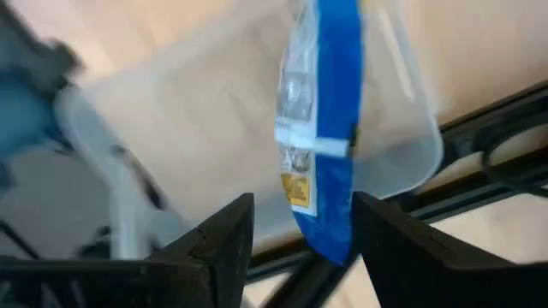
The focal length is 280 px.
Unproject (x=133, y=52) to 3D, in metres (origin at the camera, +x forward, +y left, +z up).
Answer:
(0.223, 0.115, 0.083)

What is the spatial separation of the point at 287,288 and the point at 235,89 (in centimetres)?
15.1

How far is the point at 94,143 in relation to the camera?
259 millimetres

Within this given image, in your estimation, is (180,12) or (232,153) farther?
(232,153)

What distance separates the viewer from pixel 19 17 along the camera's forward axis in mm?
222

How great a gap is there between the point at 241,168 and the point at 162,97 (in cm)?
9.1

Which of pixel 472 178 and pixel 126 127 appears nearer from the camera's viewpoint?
pixel 472 178

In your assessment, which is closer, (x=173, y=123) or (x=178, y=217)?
(x=173, y=123)

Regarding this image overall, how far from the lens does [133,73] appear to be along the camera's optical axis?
0.754 ft

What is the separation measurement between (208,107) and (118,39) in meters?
0.088

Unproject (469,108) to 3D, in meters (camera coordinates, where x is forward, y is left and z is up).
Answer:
(0.211, -0.149, 0.036)

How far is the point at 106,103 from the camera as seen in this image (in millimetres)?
243

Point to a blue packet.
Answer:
(321, 128)

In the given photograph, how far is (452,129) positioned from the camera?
0.213 meters

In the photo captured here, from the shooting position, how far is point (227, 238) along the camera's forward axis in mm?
68

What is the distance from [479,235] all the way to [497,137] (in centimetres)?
8.7

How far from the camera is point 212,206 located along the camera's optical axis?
26.8 cm

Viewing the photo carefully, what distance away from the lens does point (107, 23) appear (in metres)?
0.216
